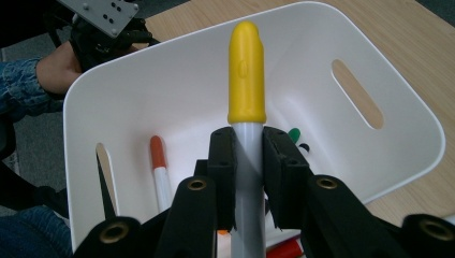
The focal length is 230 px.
how far away is the bin from the camera in this shot
No need to be exact. Don't use digits.

Seventeen centimetres

Now find how far the yellow-capped marker @ (x=247, y=75) is from the bin @ (x=429, y=117). No need to be exact. Don't use digits.

Fifteen centimetres

